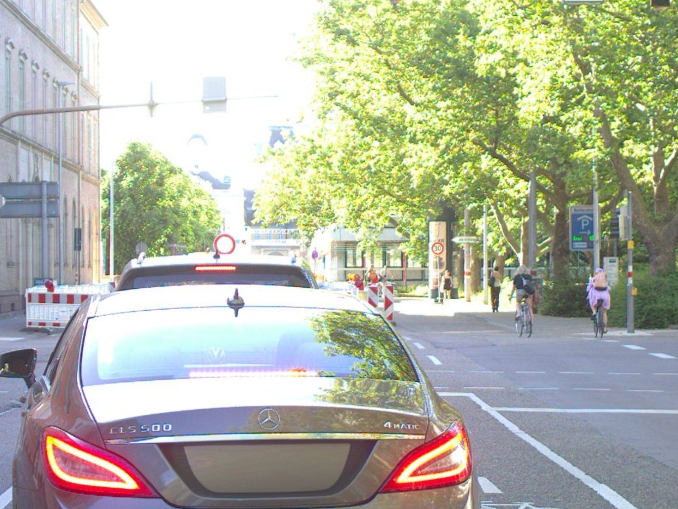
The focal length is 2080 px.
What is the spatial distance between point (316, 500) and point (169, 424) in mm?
603

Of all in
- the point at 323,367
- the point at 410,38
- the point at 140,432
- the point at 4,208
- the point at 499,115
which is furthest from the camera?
the point at 410,38

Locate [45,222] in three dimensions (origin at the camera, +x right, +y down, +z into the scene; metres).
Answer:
(-10.09, -1.08, 71.45)

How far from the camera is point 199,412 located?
7547 millimetres

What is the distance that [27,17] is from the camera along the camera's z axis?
219 ft

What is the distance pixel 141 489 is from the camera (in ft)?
24.1

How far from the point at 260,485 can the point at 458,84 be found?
61.5 m

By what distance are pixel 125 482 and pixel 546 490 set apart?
719 cm

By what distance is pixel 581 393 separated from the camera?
2568 cm

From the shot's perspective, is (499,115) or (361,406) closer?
(361,406)

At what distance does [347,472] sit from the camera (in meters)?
7.64

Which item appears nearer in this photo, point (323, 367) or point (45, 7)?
point (323, 367)

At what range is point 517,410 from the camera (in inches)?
884

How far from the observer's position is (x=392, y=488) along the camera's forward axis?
24.8 feet

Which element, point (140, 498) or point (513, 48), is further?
point (513, 48)

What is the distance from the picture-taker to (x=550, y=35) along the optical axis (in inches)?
2257

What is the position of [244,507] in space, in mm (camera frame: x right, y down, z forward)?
(-343, 911, 7541)

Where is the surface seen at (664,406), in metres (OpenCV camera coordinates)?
(3.71, 1.72, 23.71)

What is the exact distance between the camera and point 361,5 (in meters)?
72.5

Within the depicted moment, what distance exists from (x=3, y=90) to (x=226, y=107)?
13.8m

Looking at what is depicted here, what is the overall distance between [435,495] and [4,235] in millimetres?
54556

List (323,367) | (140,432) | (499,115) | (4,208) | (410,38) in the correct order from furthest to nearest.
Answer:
1. (410,38)
2. (499,115)
3. (4,208)
4. (323,367)
5. (140,432)

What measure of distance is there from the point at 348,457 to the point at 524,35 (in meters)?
51.6
